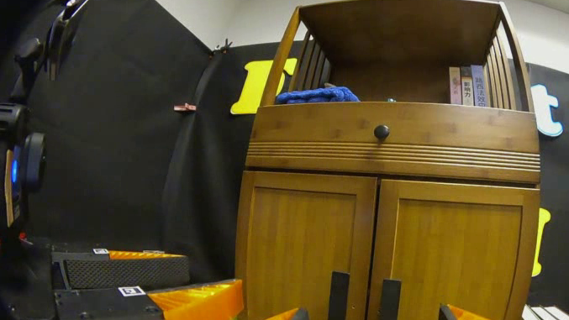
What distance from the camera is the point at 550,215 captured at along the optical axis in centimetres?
62.9

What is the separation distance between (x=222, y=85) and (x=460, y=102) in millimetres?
1054

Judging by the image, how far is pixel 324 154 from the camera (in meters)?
0.495

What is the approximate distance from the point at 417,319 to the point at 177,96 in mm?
1276

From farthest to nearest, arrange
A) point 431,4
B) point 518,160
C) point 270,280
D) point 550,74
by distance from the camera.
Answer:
1. point 550,74
2. point 431,4
3. point 270,280
4. point 518,160

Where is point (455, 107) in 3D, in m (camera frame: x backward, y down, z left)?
(-0.408, -0.119, -0.300)

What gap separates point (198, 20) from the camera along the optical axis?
166.7 cm

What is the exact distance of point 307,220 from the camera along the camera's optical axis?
0.479 meters

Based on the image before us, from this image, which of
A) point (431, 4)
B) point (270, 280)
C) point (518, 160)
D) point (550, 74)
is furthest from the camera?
point (550, 74)

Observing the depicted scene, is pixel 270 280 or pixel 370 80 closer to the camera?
pixel 270 280

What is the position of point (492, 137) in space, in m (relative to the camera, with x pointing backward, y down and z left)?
(-0.357, -0.055, -0.347)

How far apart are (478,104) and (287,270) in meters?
0.669

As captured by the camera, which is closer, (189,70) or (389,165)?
(389,165)

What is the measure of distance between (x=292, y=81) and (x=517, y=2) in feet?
5.811

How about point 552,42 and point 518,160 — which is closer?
point 518,160

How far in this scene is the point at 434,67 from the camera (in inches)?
32.65

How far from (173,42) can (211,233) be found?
984 mm

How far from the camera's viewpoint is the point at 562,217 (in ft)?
1.958

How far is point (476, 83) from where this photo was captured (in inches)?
23.47

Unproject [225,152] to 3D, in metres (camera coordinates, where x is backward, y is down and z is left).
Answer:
(-1.130, -0.039, 0.252)

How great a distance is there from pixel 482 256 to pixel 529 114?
312mm

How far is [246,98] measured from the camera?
1185 millimetres

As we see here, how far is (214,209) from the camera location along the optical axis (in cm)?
107.9
